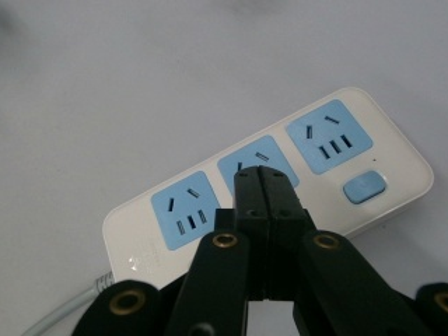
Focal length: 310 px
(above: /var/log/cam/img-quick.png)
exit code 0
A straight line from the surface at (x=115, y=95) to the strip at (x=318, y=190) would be 18.1 centimeters long.
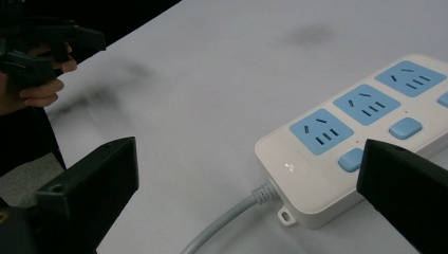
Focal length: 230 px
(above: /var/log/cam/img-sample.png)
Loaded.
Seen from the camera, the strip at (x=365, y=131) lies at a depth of 16.1 centimeters.
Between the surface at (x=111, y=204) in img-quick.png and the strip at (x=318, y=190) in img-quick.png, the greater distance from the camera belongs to the surface at (x=111, y=204) in img-quick.png.
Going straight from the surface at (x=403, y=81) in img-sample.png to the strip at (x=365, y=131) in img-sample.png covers 6.0 centimeters.
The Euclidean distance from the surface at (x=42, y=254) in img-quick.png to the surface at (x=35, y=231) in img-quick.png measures 1.9 centimeters.
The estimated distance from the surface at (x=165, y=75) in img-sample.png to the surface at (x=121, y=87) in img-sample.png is 8.5 centimeters.
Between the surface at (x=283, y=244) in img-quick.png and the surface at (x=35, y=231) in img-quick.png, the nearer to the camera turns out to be the surface at (x=283, y=244) in img-quick.png.
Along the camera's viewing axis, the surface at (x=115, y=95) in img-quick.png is 24.7 centimeters out.
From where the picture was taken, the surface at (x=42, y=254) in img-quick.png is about 21.0 centimeters away.
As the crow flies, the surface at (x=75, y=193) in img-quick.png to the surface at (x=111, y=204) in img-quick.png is 3.4 centimeters.
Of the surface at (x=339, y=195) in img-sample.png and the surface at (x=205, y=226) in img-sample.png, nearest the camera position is the surface at (x=339, y=195) in img-sample.png.
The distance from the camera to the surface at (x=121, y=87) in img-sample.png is 38.4 centimeters.
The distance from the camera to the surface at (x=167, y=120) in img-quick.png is 22.4 centimeters.
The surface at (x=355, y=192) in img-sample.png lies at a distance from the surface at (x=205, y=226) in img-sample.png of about 11.2 centimeters.
